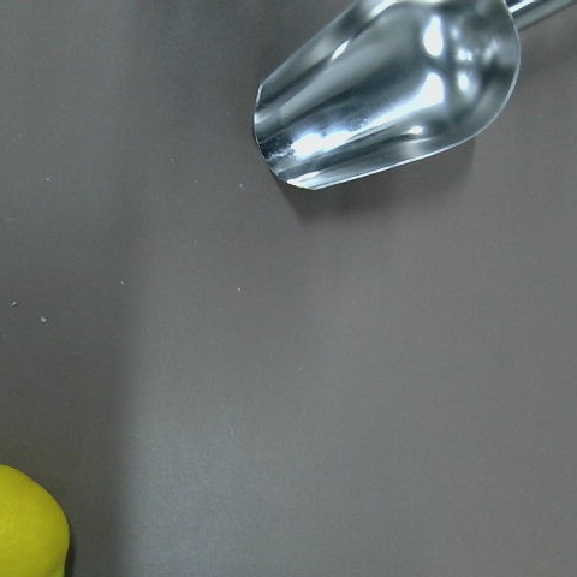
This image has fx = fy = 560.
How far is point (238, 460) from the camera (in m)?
0.343
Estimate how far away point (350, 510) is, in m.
0.349
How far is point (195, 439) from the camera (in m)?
0.341
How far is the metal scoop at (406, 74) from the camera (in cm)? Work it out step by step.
Physical size ~ 14.9 cm
Edge pixels: (254, 120), (519, 41)
Size in the image = sqrt((519 - 254)**2 + (120 - 41)**2) = 277 px
Depth = focal length * physical size / size in the image = 560 * 14.9 / 277 = 30.1 cm
